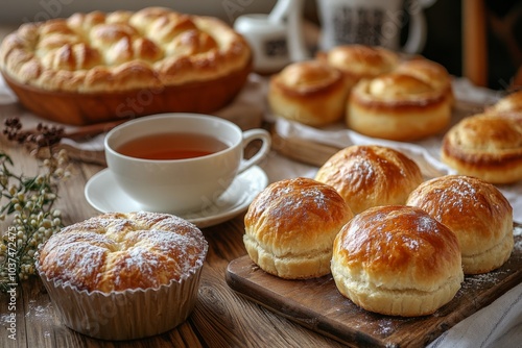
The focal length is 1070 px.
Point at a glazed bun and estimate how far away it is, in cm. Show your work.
Pixel: (397, 262)
Opposite edges: (333, 250), (463, 273)
Size in the image = sqrt((463 - 333)^2 + (273 - 250)^2) = 132 px
Physical size: about 8.1 cm
Distance from the camera = focal length * physical size / size in the image = 1070 * 8.1 / 132 = 65.7 cm
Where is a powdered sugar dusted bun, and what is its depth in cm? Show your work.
Pixel: (123, 274)
Opposite edges: (42, 280), (203, 264)
Size in the image = sqrt((203 - 42)^2 + (280 - 264)^2) = 162 px
Physical size: about 9.9 cm
Distance from the camera = focal length * physical size / size in the image = 1070 * 9.9 / 162 = 65.4 cm
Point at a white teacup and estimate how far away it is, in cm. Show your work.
Pixel: (180, 171)
Opposite edges: (109, 165), (269, 148)
Size in the image = sqrt((269 - 109)^2 + (165 - 148)^2) = 161 px
Physical size: about 12.3 cm
Distance from the camera = focal length * physical size / size in the image = 1070 * 12.3 / 161 = 81.7 cm
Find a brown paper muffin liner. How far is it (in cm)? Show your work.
Pixel: (125, 308)
Opposite edges: (56, 308), (194, 304)
Size in the image = sqrt((194 - 56)^2 + (308 - 304)^2) = 138 px
Physical size: about 8.4 cm
Distance from the camera = focal length * physical size / size in the image = 1070 * 8.4 / 138 = 65.1 cm
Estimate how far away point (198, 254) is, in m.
0.680
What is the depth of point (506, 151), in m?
0.890
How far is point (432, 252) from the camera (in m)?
0.654
